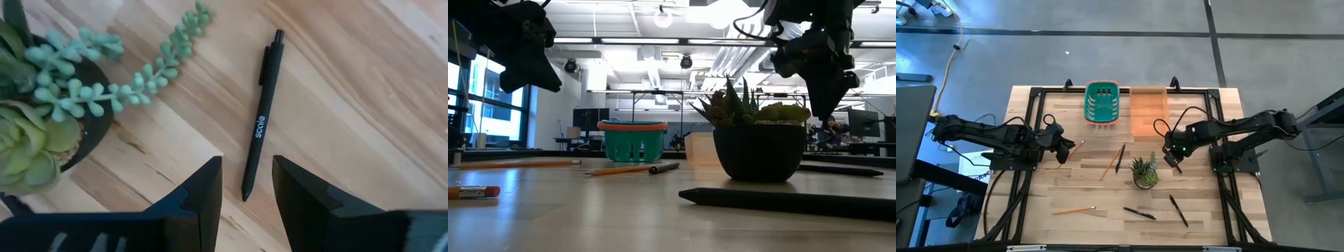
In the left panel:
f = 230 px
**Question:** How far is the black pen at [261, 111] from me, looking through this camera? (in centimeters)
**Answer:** 18.2 centimetres

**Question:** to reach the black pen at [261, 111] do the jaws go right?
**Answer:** yes

